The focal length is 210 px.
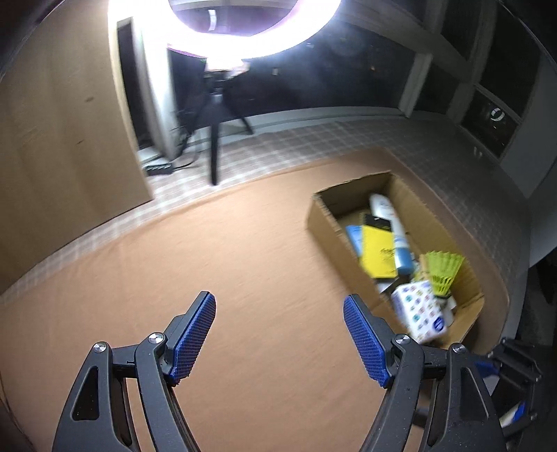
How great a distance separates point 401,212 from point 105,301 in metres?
0.482

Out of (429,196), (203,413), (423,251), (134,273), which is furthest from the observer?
(429,196)

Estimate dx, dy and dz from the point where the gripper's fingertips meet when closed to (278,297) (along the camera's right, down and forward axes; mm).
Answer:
(-1, 37, 120)

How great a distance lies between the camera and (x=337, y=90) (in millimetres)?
521

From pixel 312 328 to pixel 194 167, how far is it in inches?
13.77

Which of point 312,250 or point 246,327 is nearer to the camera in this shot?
point 246,327

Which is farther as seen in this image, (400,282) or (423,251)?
(423,251)

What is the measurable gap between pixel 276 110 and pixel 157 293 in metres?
0.503

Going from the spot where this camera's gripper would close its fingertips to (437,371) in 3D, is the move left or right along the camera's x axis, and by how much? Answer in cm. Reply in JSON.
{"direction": "right", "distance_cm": 6.0}

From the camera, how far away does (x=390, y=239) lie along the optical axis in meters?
0.264

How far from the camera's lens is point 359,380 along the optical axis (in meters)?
0.195

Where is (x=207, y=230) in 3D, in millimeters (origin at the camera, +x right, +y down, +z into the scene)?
(-103, -9, 296)

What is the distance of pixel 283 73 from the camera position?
1.346ft

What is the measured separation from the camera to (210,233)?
29.3cm

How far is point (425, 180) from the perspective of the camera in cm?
42.9

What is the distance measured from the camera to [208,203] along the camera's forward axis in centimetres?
32.5

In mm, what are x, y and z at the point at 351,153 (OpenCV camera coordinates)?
(165, -193, 444)

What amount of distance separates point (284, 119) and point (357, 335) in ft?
1.767

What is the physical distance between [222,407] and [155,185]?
0.373 meters

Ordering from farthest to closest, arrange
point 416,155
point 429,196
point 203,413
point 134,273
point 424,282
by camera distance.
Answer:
point 416,155, point 429,196, point 134,273, point 424,282, point 203,413

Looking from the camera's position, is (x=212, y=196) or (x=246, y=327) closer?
(x=246, y=327)

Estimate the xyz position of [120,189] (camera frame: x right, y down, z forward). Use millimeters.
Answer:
(-262, -79, 277)

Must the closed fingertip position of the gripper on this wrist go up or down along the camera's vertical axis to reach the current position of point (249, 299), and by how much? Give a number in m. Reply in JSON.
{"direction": "down", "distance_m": 0.040}

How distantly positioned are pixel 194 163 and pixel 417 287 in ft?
1.420

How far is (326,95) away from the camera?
1.710 feet

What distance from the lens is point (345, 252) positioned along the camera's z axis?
0.765ft

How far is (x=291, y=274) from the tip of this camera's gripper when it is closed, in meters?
0.140
